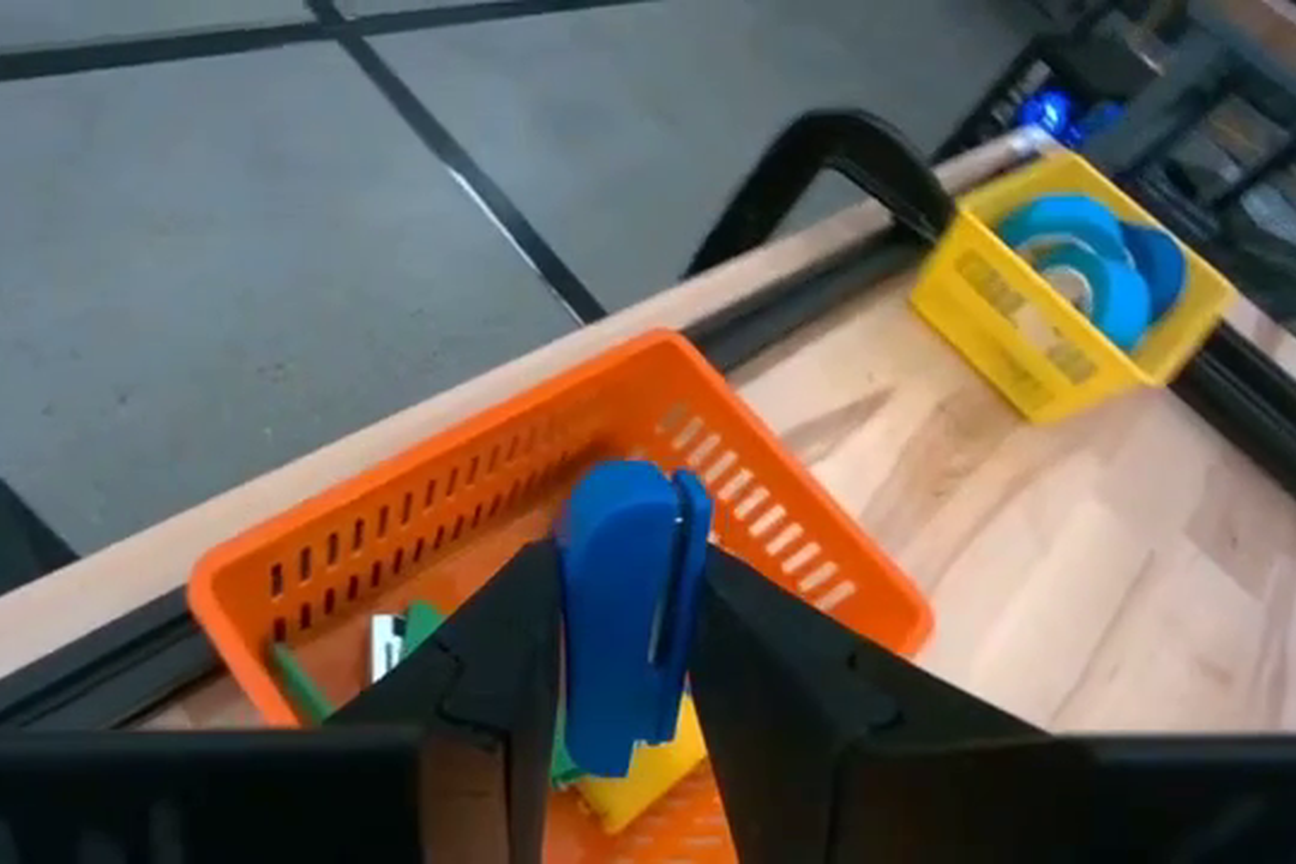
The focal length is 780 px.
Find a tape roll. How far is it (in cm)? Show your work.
Location: (1105, 286)
Edges: (1058, 245), (1146, 327)
Size in pixels = √((1146 - 1058)² + (327 - 245)²) = 120 px
Real size ≈ 5.6 cm
Depth = focal length × real size / size in pixels = 780 × 5.6 / 120 = 36.4 cm
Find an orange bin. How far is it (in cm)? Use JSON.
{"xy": [416, 529], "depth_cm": 20.2}
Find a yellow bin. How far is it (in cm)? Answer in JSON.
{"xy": [987, 301], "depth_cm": 35.8}
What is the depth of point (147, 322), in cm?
122.1
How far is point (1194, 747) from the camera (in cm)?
3.5
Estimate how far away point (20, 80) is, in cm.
140.2
